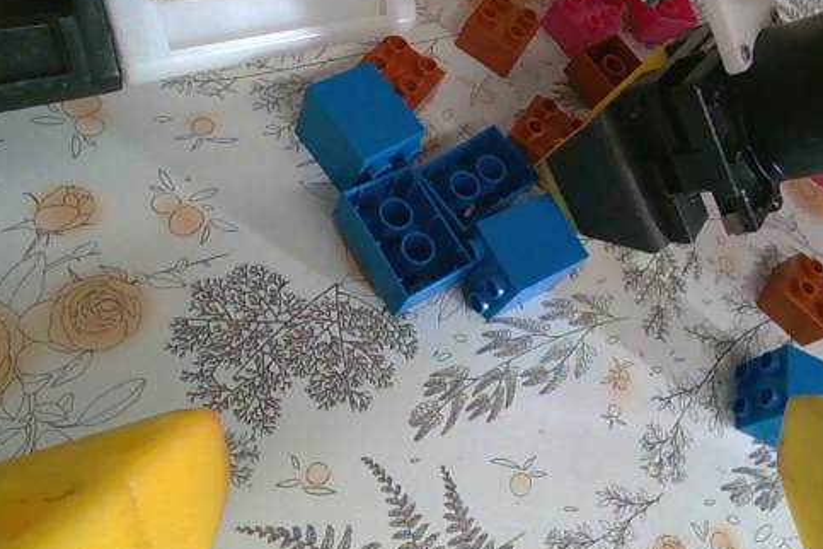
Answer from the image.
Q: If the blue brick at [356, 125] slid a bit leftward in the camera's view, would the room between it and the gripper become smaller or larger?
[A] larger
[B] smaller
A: A
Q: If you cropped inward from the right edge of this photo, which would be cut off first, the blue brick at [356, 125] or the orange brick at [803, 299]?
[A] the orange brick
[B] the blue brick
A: A
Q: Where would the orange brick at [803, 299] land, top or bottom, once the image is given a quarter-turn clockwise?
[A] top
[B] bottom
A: B
